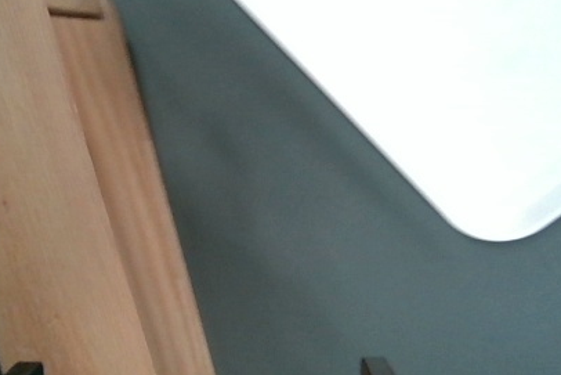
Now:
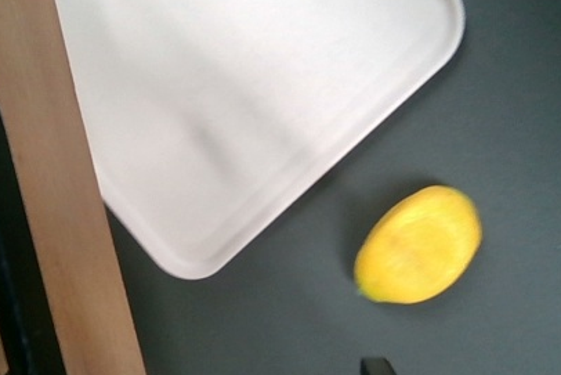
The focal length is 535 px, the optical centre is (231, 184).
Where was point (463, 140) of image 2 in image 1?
out of view
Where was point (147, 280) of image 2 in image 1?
[425, 238]
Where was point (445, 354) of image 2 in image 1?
out of view
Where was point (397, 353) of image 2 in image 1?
out of view
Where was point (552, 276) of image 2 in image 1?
out of view
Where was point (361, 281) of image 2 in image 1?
out of view
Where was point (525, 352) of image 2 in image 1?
out of view
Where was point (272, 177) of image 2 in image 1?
out of view
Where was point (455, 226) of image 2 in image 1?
out of view
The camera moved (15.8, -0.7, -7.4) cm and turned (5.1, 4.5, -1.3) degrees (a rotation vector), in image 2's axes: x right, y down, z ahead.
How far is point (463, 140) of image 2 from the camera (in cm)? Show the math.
In image 1: out of view, so can't triangulate
Depth ≈ 33.2 cm
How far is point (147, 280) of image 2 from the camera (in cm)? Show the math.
In image 1: (425, 238)
Lens distortion: small
Without the rotation = (425, 238) rotated by (-5.1, -4.5, 1.3) degrees = (379, 289)
Disparity in x = 379 - 147 = 232 px
Pixels from centre = 379 - 231 = 148 px
Depth = (focal length · move right - pixels from centre · move ahead) / disparity = (535 · 15.8 - 148 · (-7.4)) / 232 = (8453 - (-1095.2)) / 232 = 9548.2 / 232 = 41.2 cm
